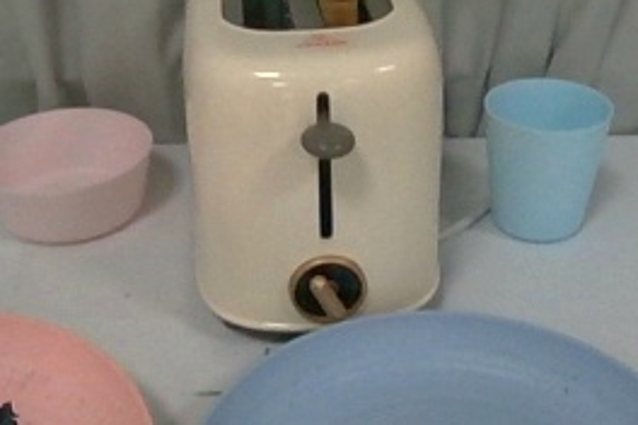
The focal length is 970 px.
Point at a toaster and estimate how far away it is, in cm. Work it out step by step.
Location: (315, 121)
Endpoints: (189, 136), (441, 136)
Span in the image = 441 - 189 = 252 px
Actual span: about 12.6 cm
Distance = focal length * actual span / span in the image = 970 * 12.6 / 252 = 48.5 cm
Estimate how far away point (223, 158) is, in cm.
47.2
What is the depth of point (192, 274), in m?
0.588
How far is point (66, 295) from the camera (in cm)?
57.3
